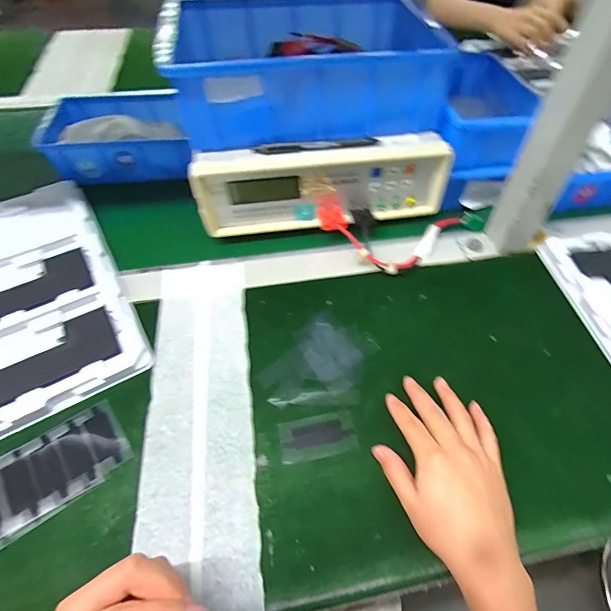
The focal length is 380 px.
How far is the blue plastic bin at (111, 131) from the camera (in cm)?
55.1
